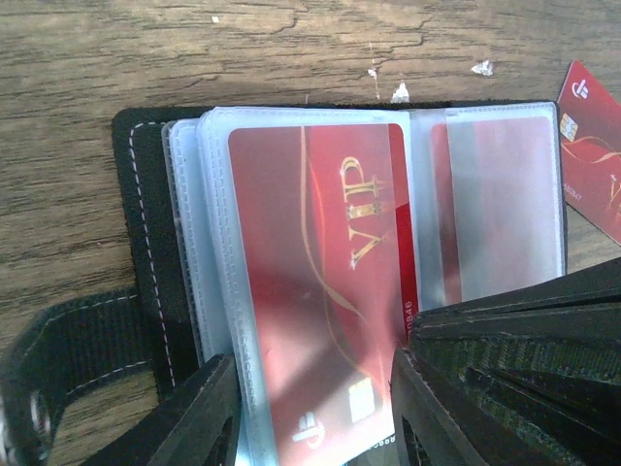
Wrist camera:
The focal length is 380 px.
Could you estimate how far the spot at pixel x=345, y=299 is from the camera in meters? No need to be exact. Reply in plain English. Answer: The distance between the lens and the spot at pixel x=345, y=299 is 0.10 meters.
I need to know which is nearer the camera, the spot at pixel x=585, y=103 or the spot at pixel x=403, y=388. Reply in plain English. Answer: Of the spot at pixel x=585, y=103 and the spot at pixel x=403, y=388, the lower depth value goes to the spot at pixel x=403, y=388.
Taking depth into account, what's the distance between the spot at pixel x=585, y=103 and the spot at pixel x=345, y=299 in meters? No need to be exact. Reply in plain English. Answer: The distance from the spot at pixel x=585, y=103 to the spot at pixel x=345, y=299 is 0.14 meters.
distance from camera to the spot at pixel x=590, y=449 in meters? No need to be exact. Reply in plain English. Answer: From where the picture was taken, the spot at pixel x=590, y=449 is about 0.09 meters away.
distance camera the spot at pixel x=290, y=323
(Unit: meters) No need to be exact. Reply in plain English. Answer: Relative to the camera, the spot at pixel x=290, y=323 sits at a depth of 0.09 meters.
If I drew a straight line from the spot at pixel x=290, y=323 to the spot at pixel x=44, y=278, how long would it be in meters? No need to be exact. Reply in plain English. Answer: A string stretched from the spot at pixel x=290, y=323 to the spot at pixel x=44, y=278 would measure 0.06 meters.
